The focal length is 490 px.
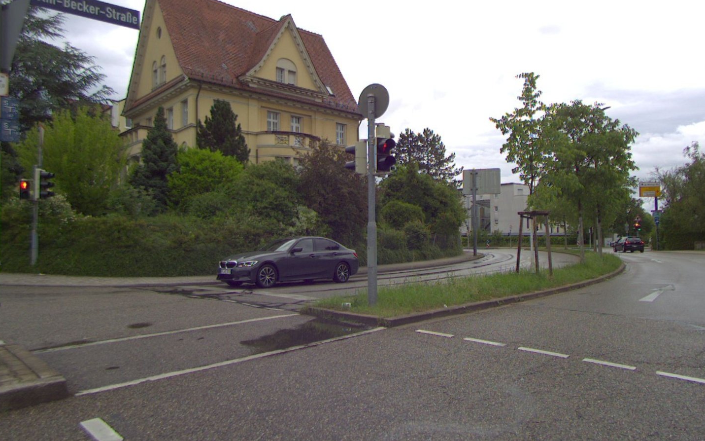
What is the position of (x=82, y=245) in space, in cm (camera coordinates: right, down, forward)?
(-838, 73, 1508)

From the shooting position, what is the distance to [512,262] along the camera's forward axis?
1309 centimetres

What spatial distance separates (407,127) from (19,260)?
198 feet

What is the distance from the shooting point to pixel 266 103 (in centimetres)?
3276

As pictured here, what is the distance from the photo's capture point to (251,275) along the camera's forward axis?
13.2 m

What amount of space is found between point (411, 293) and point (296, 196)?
15125mm

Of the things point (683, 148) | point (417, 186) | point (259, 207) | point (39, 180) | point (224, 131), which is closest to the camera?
point (39, 180)

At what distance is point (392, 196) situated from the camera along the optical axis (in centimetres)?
3607

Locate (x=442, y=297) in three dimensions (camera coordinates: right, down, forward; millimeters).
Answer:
(1537, 1267, 8330)

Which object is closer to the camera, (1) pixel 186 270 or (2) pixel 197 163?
(1) pixel 186 270

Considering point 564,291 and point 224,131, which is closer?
point 564,291

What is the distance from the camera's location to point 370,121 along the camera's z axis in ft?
26.8

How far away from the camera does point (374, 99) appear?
325 inches

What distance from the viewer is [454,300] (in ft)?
27.4

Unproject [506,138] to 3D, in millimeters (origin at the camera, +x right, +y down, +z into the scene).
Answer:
(4152, -2131, 13036)

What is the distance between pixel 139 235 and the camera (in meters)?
16.5

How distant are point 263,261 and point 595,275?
986 cm

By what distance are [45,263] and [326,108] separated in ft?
80.5

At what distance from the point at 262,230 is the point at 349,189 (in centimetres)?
561

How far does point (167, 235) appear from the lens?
16359 millimetres

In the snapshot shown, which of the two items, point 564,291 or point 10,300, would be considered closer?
point 10,300

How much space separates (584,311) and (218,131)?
22.8m

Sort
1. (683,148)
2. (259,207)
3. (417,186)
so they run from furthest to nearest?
(683,148) > (417,186) > (259,207)
